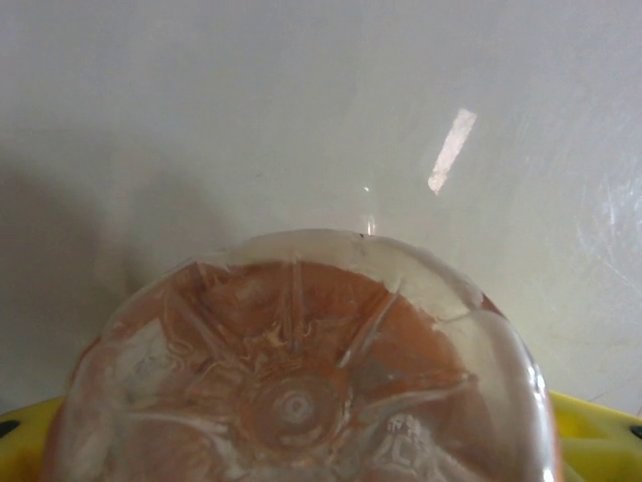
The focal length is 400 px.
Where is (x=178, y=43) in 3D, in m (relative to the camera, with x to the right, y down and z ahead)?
(-0.025, -0.035, 0.069)

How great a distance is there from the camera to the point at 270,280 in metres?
0.063

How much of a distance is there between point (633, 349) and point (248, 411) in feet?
0.373

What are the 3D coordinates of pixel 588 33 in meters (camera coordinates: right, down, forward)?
(0.052, -0.040, 0.075)

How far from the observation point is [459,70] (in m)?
0.076

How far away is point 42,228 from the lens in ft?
0.265

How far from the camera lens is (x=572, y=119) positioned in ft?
0.268

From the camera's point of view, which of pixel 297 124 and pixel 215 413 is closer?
pixel 215 413

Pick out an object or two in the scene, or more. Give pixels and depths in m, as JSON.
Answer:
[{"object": "orange-brown bottle", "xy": [302, 382], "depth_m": 0.056}]

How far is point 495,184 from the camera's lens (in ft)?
0.282

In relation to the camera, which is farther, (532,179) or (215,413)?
(532,179)

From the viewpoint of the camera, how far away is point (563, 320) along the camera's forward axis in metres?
0.104

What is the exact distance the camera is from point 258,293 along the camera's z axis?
0.203 ft

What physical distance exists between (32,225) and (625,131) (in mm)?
126

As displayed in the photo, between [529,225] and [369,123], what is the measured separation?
0.149 ft

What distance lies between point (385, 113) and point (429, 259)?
0.035 metres

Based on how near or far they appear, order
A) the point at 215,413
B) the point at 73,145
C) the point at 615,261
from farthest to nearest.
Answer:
1. the point at 615,261
2. the point at 73,145
3. the point at 215,413

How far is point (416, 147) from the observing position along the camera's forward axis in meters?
0.081
